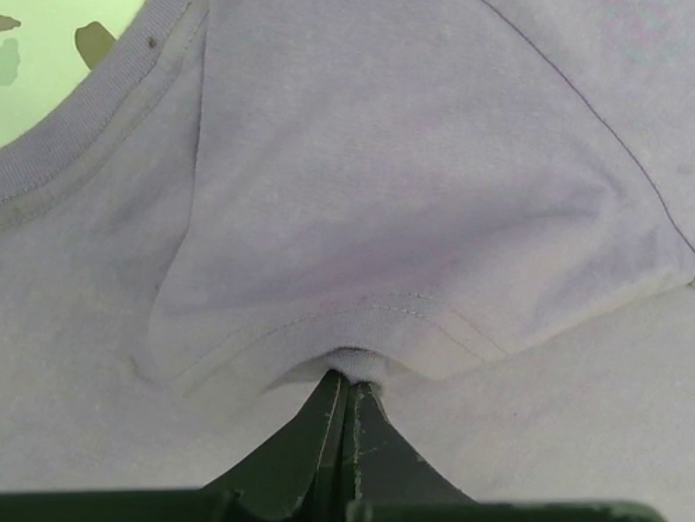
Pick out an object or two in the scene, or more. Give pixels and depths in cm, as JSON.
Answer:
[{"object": "shirt", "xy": [413, 206], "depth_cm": 20.7}]

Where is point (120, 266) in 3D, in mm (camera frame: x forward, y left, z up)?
(201, 82, -2)

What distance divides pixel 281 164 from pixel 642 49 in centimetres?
14.4

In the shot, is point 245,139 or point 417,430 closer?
point 245,139

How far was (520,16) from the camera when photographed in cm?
20.0

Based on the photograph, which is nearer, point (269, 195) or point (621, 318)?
point (269, 195)

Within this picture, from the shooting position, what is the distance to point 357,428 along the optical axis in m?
0.10

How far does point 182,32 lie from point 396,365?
142 mm

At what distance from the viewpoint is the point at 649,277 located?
213 millimetres

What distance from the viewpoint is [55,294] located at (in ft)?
0.66

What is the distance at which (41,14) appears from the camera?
0.19 m

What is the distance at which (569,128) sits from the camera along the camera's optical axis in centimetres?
20.8

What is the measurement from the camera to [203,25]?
7.59 inches

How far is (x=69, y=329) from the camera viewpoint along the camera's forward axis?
203 millimetres

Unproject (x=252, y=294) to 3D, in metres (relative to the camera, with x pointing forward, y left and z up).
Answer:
(0.204, 0.035, -0.013)

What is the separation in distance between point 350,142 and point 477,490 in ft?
0.51

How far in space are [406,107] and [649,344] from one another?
14.4cm
